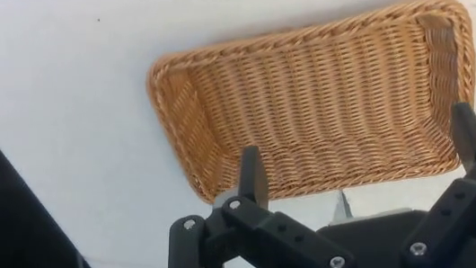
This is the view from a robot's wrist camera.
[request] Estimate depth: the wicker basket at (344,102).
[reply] 57.7cm
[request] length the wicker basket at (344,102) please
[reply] 29.6cm
